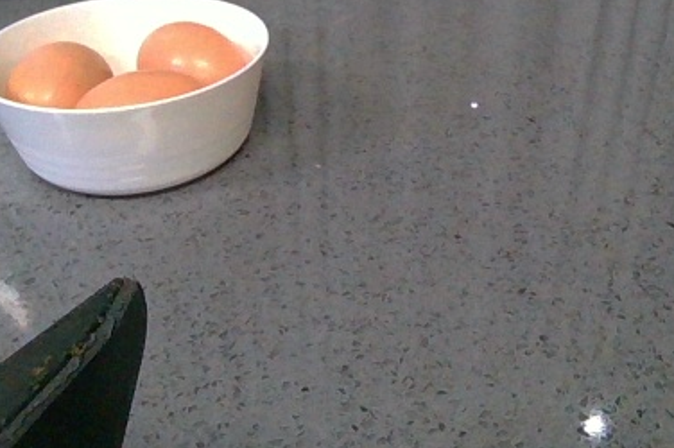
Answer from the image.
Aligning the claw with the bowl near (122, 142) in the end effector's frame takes 96 mm to the left and 59 mm down.
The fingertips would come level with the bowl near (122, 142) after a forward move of 147 mm.
